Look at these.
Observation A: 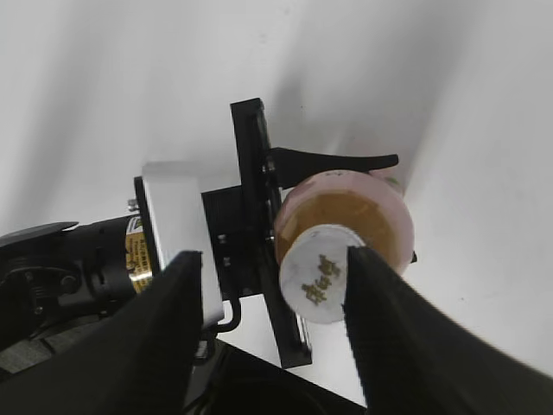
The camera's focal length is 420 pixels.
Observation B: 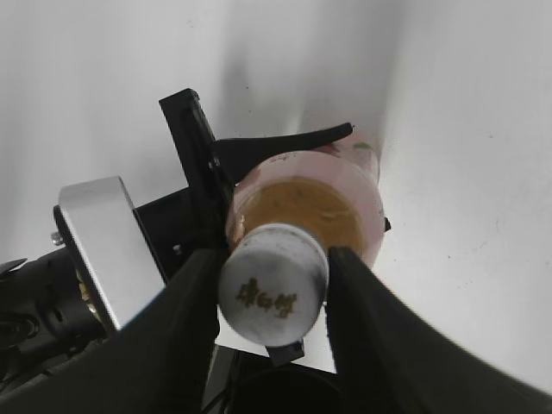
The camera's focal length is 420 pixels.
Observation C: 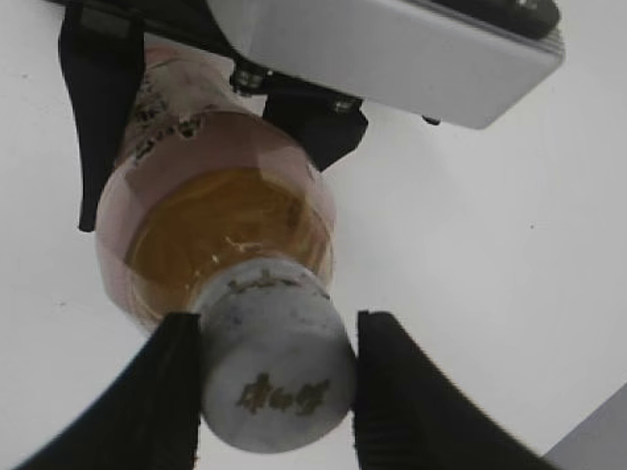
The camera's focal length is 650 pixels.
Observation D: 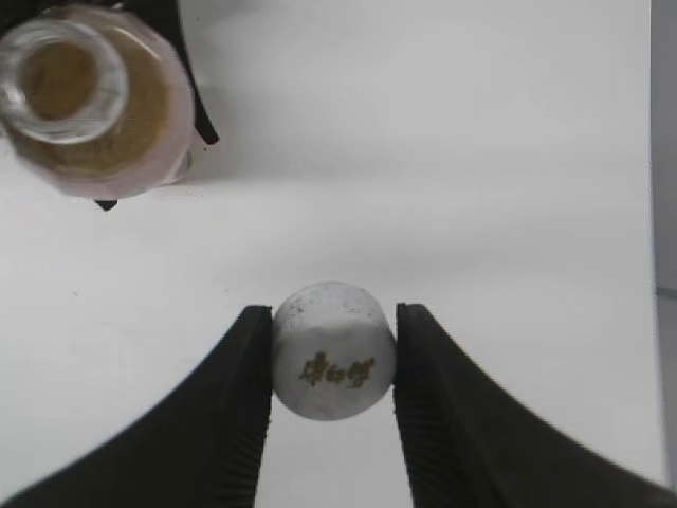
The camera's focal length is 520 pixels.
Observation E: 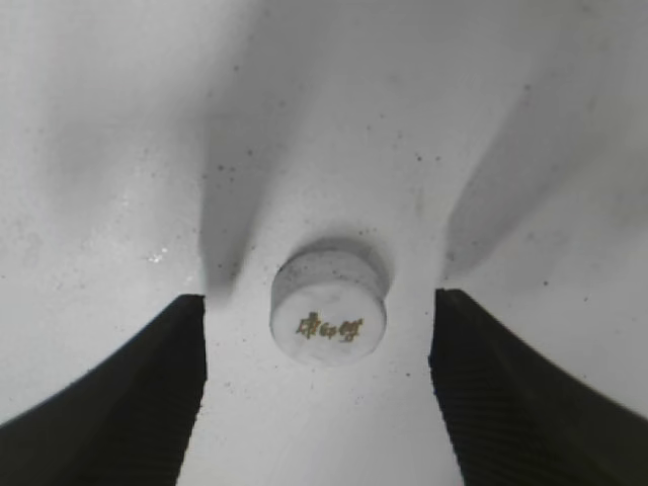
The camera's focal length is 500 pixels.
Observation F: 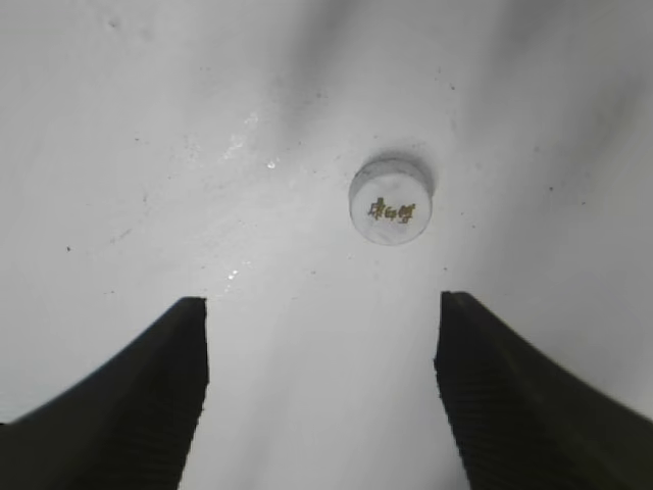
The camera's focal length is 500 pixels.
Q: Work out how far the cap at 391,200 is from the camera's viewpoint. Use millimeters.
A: 169 mm.
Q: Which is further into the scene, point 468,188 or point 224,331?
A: Point 224,331.
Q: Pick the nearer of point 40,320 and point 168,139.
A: Point 168,139.
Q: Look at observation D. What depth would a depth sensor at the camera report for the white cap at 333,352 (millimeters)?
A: 107 mm.
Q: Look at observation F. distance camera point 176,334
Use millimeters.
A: 97 mm.
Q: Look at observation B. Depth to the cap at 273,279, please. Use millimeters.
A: 106 mm.
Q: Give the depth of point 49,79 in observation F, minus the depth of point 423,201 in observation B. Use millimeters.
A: -137 mm.
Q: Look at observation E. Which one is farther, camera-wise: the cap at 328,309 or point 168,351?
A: The cap at 328,309.
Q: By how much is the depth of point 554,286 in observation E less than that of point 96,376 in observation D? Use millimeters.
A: 201 mm.
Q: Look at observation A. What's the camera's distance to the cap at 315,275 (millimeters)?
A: 129 mm.
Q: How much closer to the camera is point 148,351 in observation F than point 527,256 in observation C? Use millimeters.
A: 336 mm.
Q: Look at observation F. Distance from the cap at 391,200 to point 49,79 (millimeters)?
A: 130 mm.
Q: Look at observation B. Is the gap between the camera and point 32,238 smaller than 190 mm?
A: No.
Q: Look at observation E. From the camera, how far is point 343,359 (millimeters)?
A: 125 mm.
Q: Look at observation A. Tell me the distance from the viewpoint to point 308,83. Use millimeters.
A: 352 mm.
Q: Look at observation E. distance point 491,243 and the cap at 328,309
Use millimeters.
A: 43 mm.
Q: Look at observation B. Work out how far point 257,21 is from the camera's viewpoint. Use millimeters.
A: 323 mm.
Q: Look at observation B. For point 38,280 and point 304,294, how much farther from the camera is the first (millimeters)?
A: 106 mm.
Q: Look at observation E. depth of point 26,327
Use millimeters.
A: 140 mm.
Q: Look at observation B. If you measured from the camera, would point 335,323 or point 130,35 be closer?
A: Point 335,323.
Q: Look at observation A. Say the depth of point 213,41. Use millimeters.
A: 371 mm.
